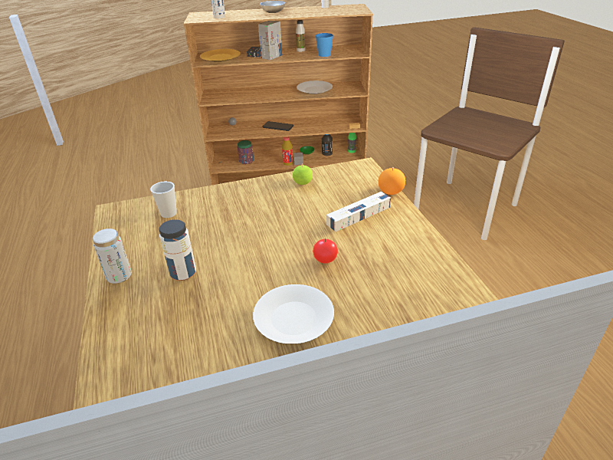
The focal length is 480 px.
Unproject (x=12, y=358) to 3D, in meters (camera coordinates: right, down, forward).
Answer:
(-1.125, 0.491, 1.822)

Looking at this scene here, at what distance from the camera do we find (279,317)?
103.7 centimetres

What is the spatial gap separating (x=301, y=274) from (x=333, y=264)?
0.087 metres

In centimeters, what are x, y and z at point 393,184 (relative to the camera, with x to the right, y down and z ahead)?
(25.3, -13.3, 138.5)

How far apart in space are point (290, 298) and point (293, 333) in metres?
0.102

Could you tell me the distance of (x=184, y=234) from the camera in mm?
1089

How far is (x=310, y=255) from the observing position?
1.212 m

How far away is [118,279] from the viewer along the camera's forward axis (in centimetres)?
113.7

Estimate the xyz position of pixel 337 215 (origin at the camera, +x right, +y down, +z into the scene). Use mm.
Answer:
(84, -38, 1291)

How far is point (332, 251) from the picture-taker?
1154 millimetres

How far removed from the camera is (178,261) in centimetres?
110.9

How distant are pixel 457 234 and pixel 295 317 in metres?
1.541

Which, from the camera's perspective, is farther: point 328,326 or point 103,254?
point 103,254

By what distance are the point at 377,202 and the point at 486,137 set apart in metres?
1.114

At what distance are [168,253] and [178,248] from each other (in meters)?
0.030

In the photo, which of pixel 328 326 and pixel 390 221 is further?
pixel 390 221

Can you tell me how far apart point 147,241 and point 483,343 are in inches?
35.68

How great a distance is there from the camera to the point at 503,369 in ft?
2.544

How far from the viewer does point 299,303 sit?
1.069 m

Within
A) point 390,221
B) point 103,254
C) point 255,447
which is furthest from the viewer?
point 390,221

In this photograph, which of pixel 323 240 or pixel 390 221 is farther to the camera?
pixel 390 221

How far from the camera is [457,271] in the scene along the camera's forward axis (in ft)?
3.765

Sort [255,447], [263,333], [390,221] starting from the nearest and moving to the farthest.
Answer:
[255,447]
[263,333]
[390,221]
